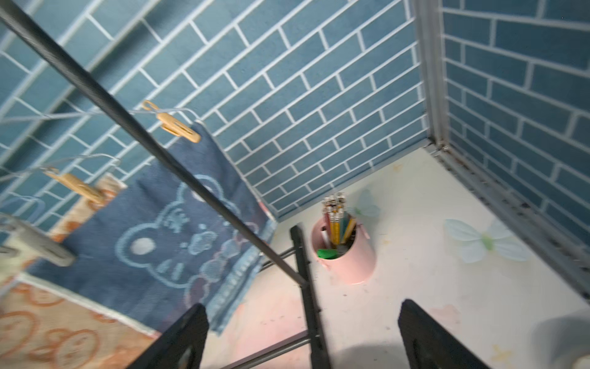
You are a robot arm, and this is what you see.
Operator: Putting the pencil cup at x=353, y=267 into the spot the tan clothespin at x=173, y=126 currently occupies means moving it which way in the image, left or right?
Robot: left
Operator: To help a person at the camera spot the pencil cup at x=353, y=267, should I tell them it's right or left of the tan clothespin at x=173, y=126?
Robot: right
